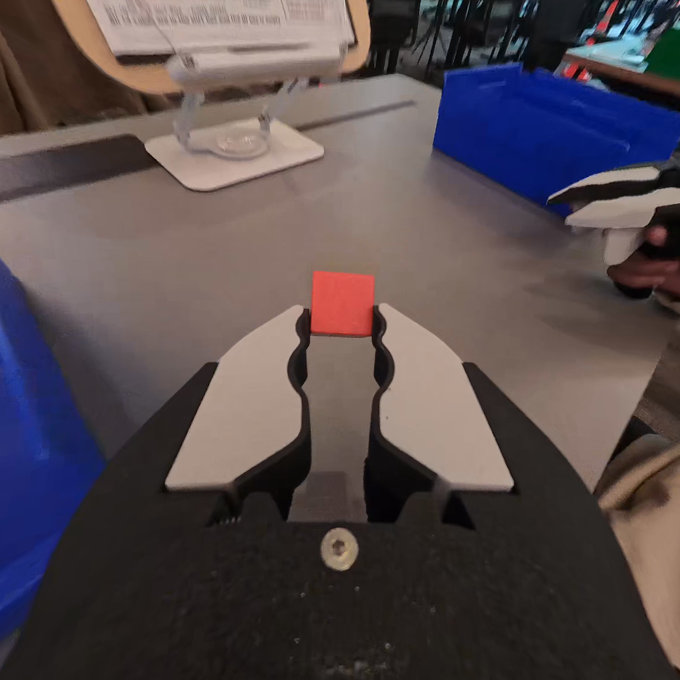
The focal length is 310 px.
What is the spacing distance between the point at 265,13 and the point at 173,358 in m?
0.367

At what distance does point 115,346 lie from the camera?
0.252 metres

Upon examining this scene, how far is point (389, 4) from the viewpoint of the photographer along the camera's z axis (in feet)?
7.394

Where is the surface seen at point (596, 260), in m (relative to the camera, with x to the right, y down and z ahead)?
(0.313, -0.098, 0.376)

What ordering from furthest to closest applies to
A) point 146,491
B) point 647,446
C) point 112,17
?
point 647,446, point 112,17, point 146,491

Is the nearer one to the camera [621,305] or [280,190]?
[621,305]

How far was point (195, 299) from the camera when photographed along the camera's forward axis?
288 millimetres

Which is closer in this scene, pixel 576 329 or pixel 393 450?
pixel 393 450

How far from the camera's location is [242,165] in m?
0.435

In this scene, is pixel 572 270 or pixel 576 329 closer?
pixel 576 329

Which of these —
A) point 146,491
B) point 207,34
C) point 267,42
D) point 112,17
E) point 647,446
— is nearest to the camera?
point 146,491

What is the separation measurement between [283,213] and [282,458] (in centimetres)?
36.9

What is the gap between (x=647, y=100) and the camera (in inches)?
48.88

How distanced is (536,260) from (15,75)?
173.1cm

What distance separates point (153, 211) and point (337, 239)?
0.216m

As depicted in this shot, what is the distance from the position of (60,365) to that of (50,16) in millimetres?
1644

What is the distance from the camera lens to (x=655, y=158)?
457 mm

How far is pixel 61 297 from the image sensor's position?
27.6cm

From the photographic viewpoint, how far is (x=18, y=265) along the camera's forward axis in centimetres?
29.4

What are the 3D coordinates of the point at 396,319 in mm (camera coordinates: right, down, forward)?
(21, -8, 115)

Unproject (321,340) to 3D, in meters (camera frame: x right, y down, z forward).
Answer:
(-0.016, 0.000, 0.272)

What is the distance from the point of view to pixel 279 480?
7.1 cm
